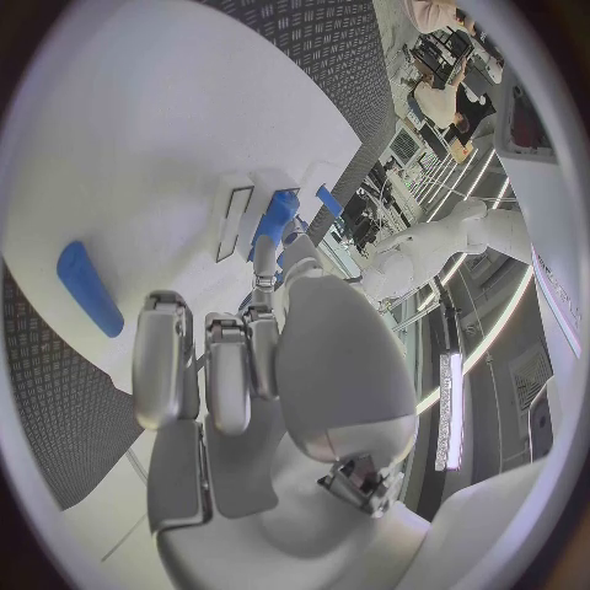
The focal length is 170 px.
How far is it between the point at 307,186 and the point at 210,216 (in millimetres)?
130

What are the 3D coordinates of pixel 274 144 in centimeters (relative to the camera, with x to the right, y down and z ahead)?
(-1.0, -8.4, 9.8)

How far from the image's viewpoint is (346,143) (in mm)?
185

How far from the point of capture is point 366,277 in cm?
32.8

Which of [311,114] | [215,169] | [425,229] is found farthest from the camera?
[425,229]

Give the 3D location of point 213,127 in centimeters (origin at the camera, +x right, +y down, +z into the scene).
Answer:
(-3.6, -6.4, 5.9)

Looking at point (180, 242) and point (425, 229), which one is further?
point (425, 229)

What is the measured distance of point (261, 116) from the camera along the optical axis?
7.4cm

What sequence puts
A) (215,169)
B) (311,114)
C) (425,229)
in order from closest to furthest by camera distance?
(215,169) → (311,114) → (425,229)

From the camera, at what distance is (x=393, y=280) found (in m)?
0.31

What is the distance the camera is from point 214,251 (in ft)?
0.39

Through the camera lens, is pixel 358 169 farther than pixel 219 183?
Yes

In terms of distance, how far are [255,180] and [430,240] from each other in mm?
385

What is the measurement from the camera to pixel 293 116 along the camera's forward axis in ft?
0.29

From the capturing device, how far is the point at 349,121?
149 millimetres

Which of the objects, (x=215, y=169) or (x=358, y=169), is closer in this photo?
(x=215, y=169)

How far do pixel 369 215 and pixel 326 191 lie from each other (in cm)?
162.5

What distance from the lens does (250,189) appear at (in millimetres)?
95

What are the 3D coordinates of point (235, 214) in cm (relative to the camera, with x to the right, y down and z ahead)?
(-3.6, -4.2, 10.2)

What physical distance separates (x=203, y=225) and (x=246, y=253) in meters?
0.05

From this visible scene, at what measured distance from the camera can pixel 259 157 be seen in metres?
0.10

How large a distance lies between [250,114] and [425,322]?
3123mm

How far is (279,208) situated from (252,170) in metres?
0.03
